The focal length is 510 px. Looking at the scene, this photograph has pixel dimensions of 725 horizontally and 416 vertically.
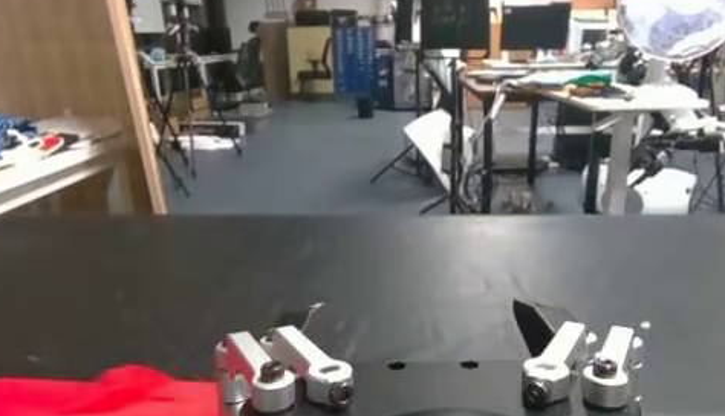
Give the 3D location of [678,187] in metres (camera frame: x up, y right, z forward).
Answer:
(0.106, 1.640, 2.493)

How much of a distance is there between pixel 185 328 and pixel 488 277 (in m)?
0.265

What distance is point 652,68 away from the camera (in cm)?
148.0

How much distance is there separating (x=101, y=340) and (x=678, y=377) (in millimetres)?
422

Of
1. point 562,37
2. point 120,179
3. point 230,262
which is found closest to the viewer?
point 230,262

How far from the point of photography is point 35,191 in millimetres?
978

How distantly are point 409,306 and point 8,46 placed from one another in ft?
4.894

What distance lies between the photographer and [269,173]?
3.930m

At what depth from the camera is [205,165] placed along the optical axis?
4191mm

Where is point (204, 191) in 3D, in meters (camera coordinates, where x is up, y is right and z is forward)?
(0.112, -1.079, 3.533)

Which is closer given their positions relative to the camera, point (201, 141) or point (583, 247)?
point (583, 247)

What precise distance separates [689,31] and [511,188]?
1.899 meters

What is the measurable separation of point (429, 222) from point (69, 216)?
1.527ft

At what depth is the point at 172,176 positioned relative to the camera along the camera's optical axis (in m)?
3.664

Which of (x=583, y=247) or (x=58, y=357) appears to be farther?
(x=583, y=247)

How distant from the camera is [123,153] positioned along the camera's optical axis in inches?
49.20

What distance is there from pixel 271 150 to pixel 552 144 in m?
2.453

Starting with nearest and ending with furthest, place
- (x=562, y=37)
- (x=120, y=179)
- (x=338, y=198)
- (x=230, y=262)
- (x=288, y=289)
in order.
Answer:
1. (x=288, y=289)
2. (x=230, y=262)
3. (x=120, y=179)
4. (x=338, y=198)
5. (x=562, y=37)

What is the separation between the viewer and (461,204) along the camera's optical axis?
8.441 ft

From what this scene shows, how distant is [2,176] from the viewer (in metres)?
0.932

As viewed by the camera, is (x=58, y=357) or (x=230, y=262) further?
(x=230, y=262)

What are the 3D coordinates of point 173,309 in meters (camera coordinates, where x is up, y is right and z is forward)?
(-0.087, -0.161, 0.446)

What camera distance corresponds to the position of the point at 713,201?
8.968 feet
